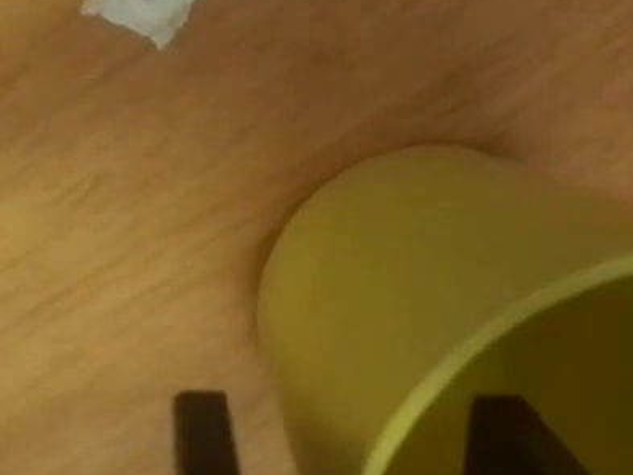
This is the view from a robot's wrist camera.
Looking at this photo, would you say the spot at pixel (x=390, y=334) is nearer to the camera than the spot at pixel (x=430, y=29)? yes
What's the camera's distance to the spot at pixel (x=496, y=216)? Answer in centimeters. about 17.1 centimeters
Which of the spot at pixel (x=74, y=466) and the yellow cup at pixel (x=405, y=268) is the camera farther from? the spot at pixel (x=74, y=466)
So how far away from us is the spot at pixel (x=234, y=417) in this picture? Answer in centimeters. about 22.6 centimeters
